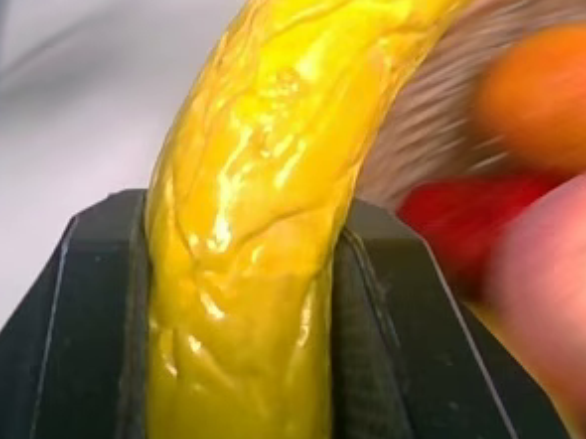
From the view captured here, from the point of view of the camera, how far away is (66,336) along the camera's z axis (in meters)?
0.063

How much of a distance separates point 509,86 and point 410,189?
0.041 m

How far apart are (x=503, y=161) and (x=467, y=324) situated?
0.634ft

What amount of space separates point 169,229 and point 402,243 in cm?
2.2

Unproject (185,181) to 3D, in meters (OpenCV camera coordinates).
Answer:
(-0.010, -0.004, 0.074)

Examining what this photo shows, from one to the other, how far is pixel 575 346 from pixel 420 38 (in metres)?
0.122

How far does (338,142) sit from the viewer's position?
7.4cm

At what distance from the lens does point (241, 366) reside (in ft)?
0.224

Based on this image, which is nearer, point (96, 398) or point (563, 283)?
point (96, 398)

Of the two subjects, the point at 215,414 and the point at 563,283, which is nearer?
the point at 215,414

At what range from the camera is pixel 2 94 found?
40.0 cm

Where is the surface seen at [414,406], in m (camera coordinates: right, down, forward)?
(0.009, 0.014, 0.062)

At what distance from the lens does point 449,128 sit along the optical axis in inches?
9.89

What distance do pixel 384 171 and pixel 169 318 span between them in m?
0.176

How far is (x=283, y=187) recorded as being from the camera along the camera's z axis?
7.1 cm

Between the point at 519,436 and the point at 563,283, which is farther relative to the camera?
the point at 563,283

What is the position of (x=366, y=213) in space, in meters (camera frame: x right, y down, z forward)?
(0.007, -0.001, 0.083)

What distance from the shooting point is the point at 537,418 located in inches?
2.59

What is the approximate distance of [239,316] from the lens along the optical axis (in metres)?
0.069

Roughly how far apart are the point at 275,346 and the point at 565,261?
134 millimetres

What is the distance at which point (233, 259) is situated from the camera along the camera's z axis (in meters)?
0.069
